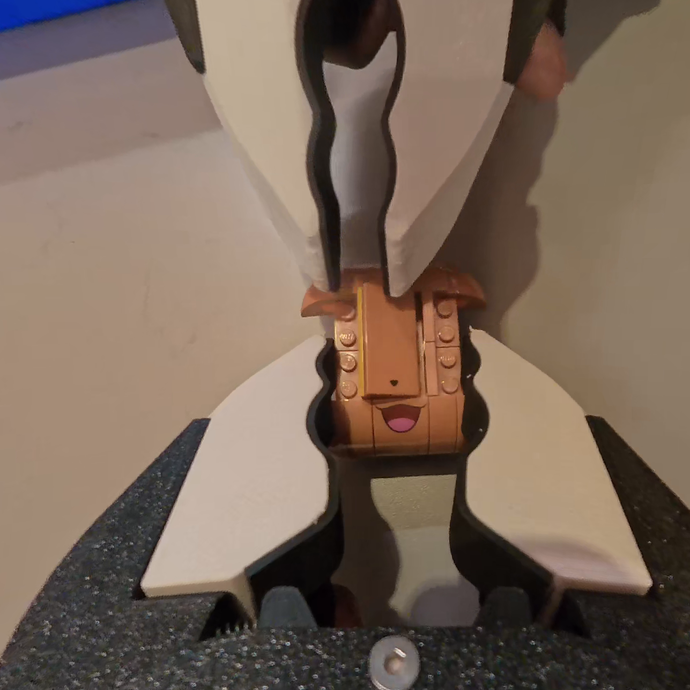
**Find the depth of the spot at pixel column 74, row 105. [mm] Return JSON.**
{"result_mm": 231}

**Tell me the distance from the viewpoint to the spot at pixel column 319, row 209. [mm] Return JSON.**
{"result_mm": 108}

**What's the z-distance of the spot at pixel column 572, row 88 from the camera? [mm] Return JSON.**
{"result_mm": 193}

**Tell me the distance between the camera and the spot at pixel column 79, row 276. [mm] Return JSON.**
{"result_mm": 198}

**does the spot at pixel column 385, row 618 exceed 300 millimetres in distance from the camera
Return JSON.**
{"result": false}

